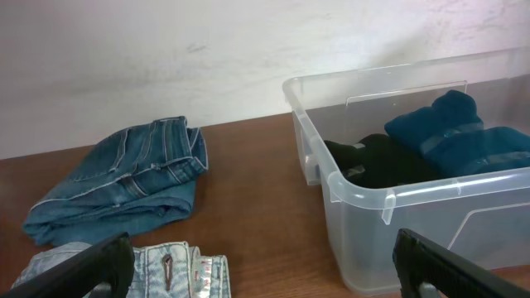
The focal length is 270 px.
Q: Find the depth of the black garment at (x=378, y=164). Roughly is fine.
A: 312 mm
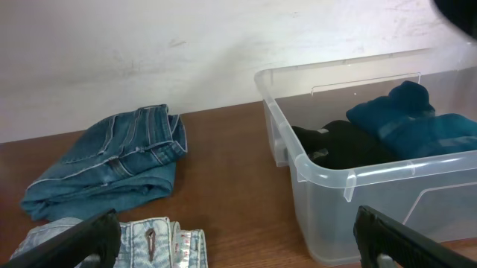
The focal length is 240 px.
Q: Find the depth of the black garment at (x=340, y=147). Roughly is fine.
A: 312 mm
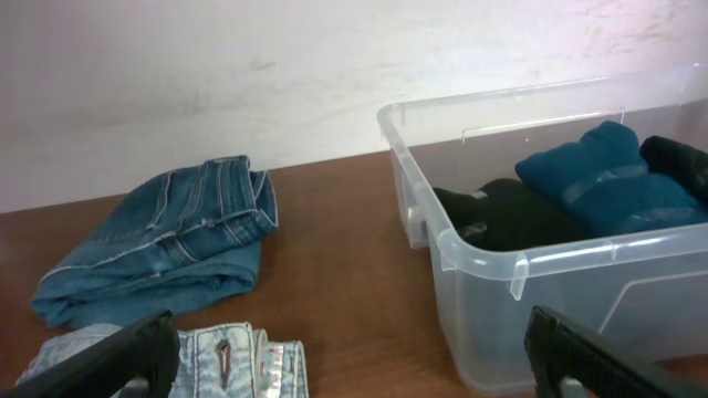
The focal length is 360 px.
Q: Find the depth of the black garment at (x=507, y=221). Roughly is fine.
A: 309 mm
